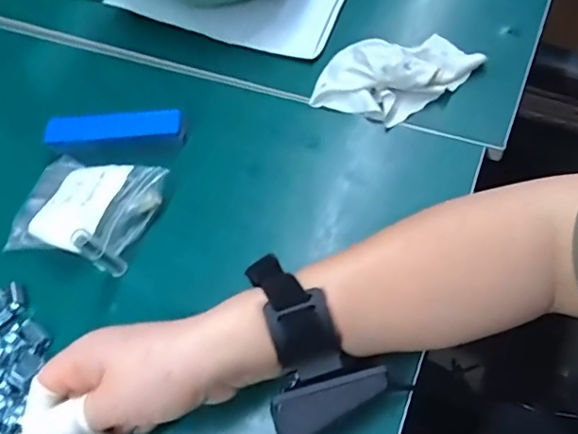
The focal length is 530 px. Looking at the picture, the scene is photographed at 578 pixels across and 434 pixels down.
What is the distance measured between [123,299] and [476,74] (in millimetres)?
331

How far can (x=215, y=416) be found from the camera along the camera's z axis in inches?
13.42

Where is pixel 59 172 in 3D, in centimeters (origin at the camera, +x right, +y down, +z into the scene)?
(-18.2, -3.5, 44.2)

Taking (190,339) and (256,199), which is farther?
(256,199)

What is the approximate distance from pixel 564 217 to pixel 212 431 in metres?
0.256

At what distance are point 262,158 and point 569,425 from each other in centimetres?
34.9

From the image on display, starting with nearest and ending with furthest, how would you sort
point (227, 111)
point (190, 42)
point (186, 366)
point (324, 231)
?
point (186, 366), point (324, 231), point (227, 111), point (190, 42)

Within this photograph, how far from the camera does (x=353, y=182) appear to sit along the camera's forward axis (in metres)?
0.407

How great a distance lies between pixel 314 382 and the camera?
0.301m

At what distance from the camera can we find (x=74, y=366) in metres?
0.302

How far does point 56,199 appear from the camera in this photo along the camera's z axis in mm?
416

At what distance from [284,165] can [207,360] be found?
0.588 ft

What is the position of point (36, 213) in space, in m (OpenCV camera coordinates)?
(-0.191, -0.003, 0.423)

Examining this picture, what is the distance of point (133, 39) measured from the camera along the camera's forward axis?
1.656 ft

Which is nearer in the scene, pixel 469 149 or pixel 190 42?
pixel 469 149

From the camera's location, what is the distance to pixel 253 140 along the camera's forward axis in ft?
1.417

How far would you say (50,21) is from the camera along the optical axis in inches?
21.33

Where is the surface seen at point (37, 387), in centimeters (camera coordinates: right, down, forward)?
(-14.3, 9.8, 31.7)

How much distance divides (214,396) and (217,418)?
4.6 centimetres

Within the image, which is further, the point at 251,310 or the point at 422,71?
the point at 422,71

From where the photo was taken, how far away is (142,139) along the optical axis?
1.443ft

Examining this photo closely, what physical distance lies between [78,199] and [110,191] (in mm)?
23

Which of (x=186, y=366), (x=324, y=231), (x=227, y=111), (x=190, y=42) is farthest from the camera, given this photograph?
(x=190, y=42)
